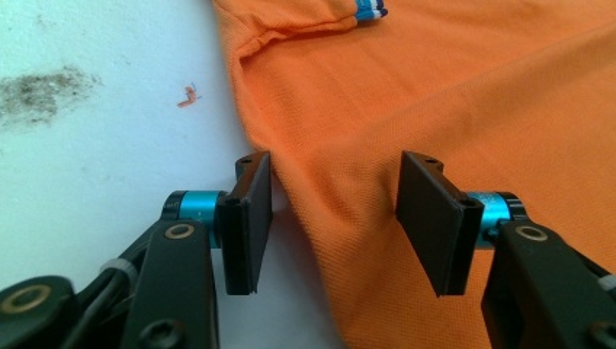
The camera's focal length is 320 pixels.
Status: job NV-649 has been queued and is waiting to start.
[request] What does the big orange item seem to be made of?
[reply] It seems to be made of a soft, textured knit fabric.
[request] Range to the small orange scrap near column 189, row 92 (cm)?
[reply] 13.4 centimeters
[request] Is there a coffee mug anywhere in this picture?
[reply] No, there is no coffee mug in view.
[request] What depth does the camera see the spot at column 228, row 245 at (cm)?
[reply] 7.5 centimeters
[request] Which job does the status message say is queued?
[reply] The queued job is NV-649.
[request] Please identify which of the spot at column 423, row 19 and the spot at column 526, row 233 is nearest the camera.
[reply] The spot at column 526, row 233
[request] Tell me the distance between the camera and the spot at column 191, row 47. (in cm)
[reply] 14.7 centimeters
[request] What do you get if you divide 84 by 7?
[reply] Dividing 84 by 7 gives 12.
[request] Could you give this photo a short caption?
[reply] Robot gripper over orange cloth
